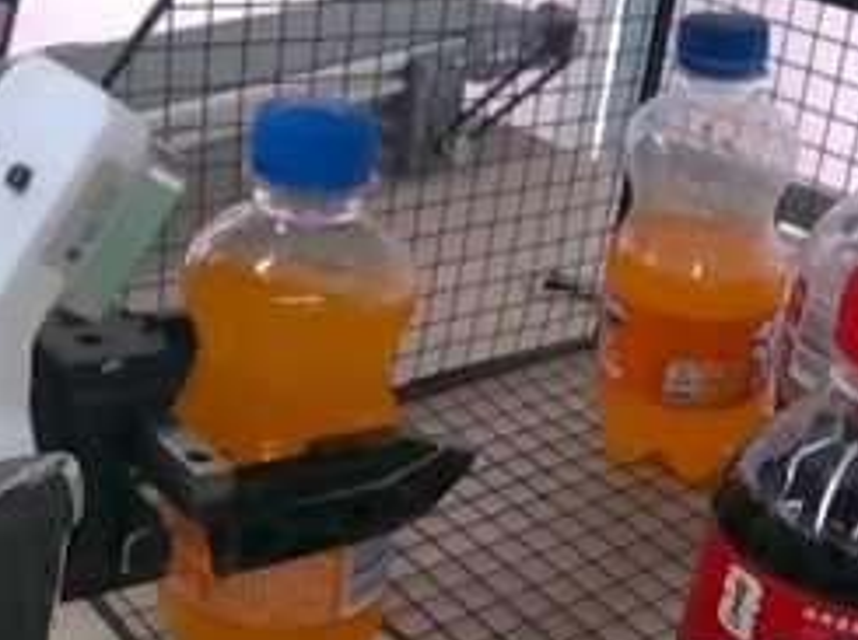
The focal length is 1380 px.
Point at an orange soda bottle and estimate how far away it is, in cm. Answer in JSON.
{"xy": [698, 260], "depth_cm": 44.6}
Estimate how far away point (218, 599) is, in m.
0.349
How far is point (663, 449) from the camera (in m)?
0.468
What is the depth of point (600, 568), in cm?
43.1
